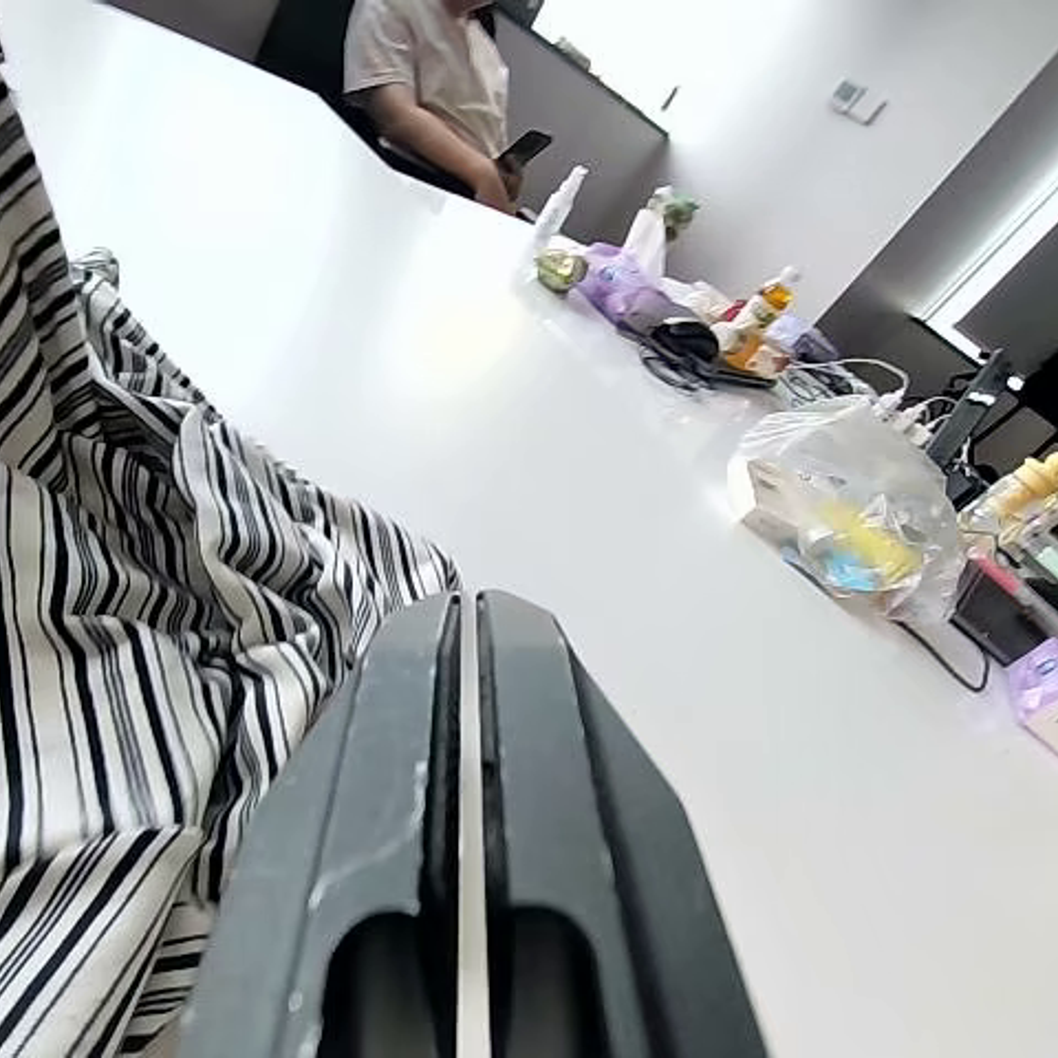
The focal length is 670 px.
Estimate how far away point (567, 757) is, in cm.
6.5
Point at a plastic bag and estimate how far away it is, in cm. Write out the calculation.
Location: (865, 508)
Edge pixels: (770, 417), (954, 601)
Size in the image = sqrt((954 - 770)**2 + (601 - 417)**2) = 260 px
True size ~ 27.0 cm
Distance = focal length * true size / size in the image = 670 * 27.0 / 260 = 69.6 cm
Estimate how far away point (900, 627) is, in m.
0.669
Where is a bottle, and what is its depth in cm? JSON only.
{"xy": [737, 336], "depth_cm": 105.1}
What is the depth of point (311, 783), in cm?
6.3
